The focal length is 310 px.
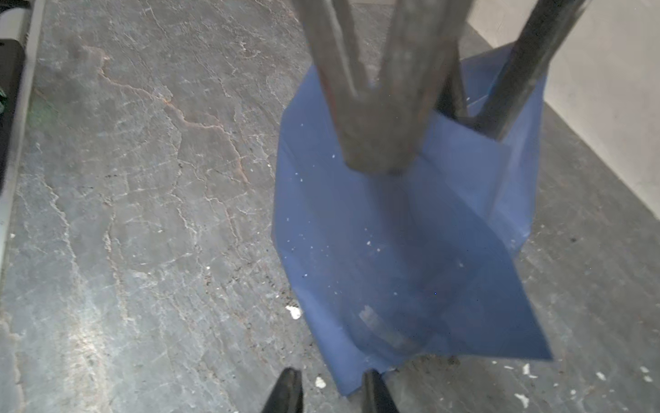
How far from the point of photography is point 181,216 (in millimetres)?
271

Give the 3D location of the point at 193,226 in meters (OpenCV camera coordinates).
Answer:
(-0.118, 0.016, 0.268)

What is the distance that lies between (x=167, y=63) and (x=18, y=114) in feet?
0.492

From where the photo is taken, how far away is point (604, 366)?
27.5 centimetres

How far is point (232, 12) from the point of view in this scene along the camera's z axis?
462 mm

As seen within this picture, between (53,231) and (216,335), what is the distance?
0.495 feet

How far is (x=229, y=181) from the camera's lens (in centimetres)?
30.1

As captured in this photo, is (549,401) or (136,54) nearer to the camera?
(549,401)

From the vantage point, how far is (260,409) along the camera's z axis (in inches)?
8.17

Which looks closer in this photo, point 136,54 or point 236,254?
point 236,254

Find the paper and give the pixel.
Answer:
(386, 241)

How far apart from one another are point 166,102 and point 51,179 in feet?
0.418

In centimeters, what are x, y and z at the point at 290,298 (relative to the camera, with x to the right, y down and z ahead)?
(-3.3, 7.0, 25.1)

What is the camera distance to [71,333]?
8.26 inches

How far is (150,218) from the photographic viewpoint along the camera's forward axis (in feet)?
0.867

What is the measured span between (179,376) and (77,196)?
0.169m

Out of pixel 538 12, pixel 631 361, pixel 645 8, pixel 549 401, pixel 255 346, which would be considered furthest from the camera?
pixel 645 8

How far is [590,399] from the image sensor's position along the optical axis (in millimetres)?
257
